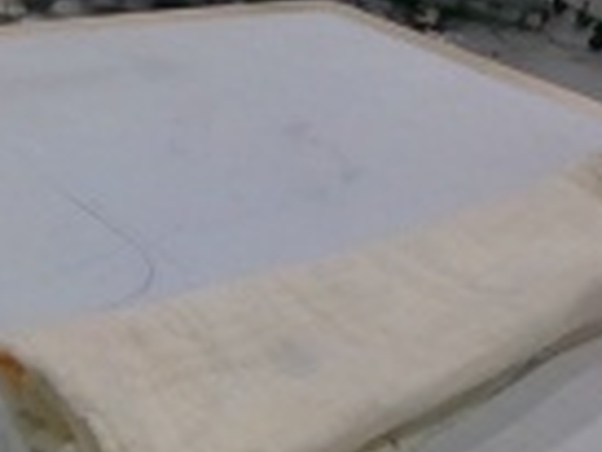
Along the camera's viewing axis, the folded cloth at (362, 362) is 0.253 m out.
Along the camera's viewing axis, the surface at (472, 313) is 0.283 m out.
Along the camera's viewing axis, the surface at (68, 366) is 0.205 m out.
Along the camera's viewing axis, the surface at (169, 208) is 0.348 m out.
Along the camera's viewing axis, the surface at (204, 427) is 0.221 m out.
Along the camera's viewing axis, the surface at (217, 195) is 0.367 m out.
